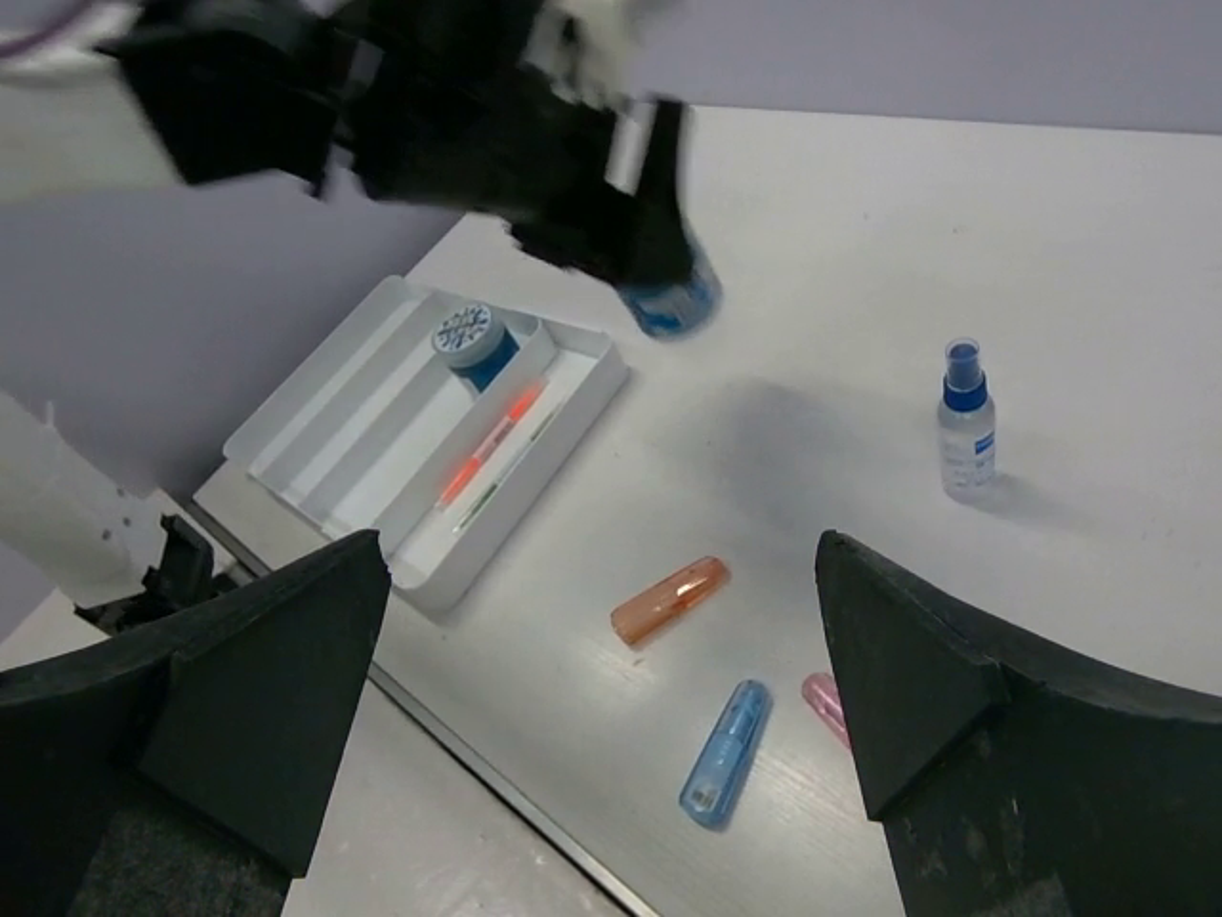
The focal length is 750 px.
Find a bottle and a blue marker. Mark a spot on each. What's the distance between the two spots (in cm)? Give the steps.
Bottle: pixel (965, 409), depth ≈ 41.4 cm
Blue marker: pixel (718, 774), depth ≈ 42.4 cm
Offset in the image plane ≈ 24.7 cm
Depth offset = 42.4 − 41.4 = 1.0 cm
Distance = √(offset in the image plane² + depth offset²) = √(24.7² + 1.0²) = 24.7 cm
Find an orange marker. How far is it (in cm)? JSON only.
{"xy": [531, 392], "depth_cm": 68.2}
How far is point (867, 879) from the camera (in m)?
0.379
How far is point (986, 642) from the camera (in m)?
0.088
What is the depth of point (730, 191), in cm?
76.3
